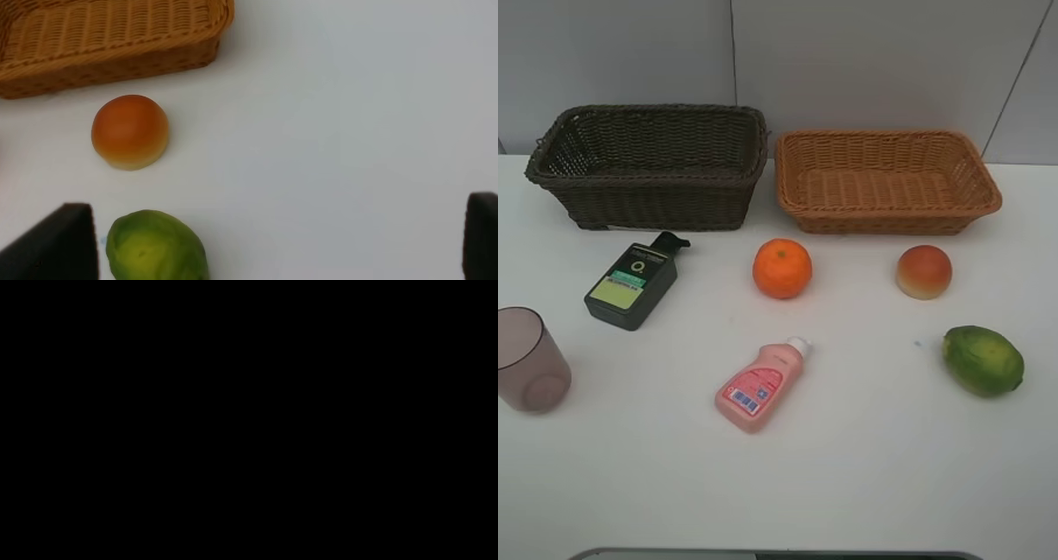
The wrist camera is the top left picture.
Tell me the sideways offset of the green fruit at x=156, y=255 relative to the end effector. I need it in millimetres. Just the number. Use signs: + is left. 73
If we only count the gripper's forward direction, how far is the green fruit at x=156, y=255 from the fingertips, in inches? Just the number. 7.1
